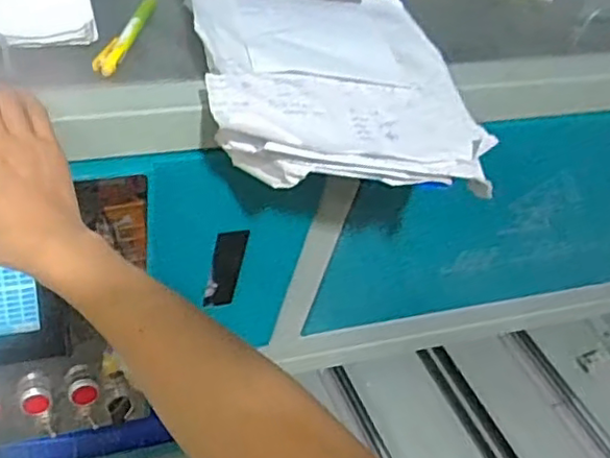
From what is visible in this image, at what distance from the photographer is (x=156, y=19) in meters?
0.580

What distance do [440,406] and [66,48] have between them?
796 mm

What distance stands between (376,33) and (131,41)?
0.214m

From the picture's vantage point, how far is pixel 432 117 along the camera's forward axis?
0.525m

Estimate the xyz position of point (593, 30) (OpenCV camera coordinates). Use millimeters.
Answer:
(348, -245, 933)

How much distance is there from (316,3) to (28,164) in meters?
0.328

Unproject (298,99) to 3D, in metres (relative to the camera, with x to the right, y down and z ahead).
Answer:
(-0.009, -0.093, 0.492)

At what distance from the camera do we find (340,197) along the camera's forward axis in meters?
0.626

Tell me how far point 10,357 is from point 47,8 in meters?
0.297

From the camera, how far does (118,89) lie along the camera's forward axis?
0.496 meters

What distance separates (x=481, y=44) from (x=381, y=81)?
0.964 ft

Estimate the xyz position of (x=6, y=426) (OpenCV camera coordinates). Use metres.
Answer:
(-0.271, 0.179, 0.541)

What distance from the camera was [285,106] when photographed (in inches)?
19.04

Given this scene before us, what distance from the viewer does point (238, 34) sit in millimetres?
535

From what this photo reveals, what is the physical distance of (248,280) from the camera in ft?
2.138

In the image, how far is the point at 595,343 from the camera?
1.194m

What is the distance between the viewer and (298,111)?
1.590 feet
